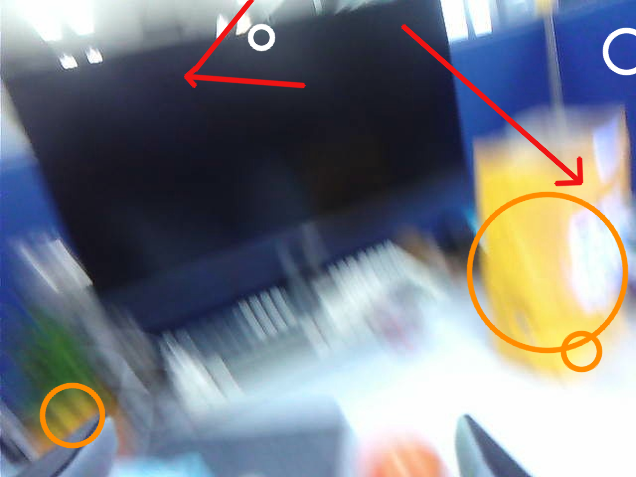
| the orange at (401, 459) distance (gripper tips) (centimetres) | 32.1 |
